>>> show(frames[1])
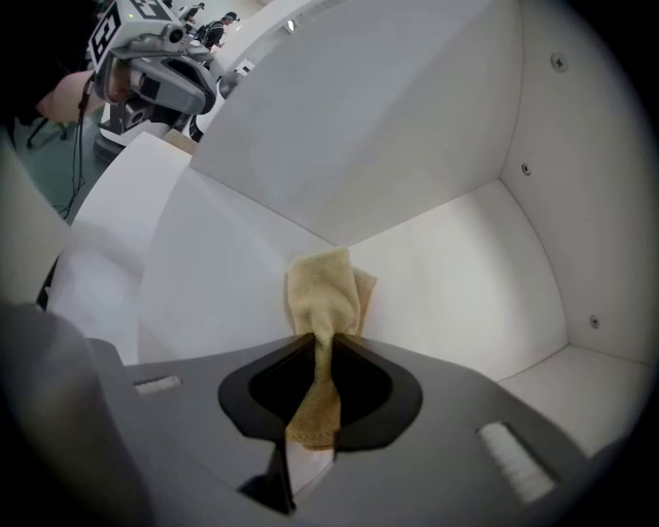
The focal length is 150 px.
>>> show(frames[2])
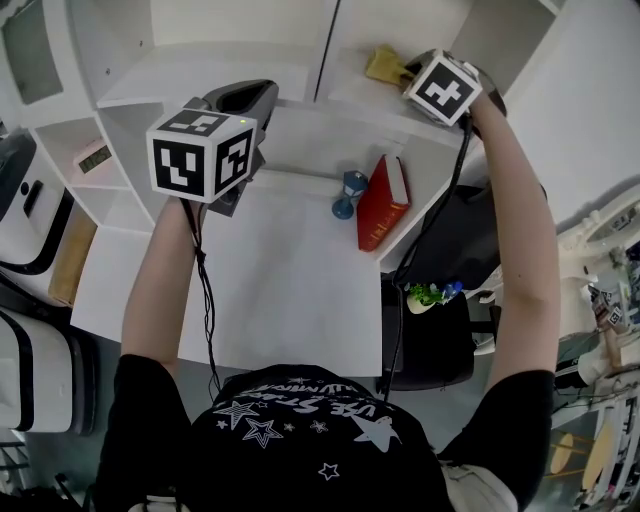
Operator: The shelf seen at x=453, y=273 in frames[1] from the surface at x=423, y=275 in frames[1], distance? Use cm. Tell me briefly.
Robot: Looks like 4.0 cm.
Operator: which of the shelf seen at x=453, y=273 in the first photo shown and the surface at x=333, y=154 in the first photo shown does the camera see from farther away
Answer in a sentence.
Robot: The shelf seen at x=453, y=273 in the first photo shown is further.
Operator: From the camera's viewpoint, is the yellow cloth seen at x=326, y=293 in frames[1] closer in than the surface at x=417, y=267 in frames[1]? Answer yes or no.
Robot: Yes.
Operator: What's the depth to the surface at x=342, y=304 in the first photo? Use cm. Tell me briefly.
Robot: Roughly 11.8 cm from the viewpoint.
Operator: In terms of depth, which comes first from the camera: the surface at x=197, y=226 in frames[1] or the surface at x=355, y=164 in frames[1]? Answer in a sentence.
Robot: The surface at x=197, y=226 in frames[1] is in front.
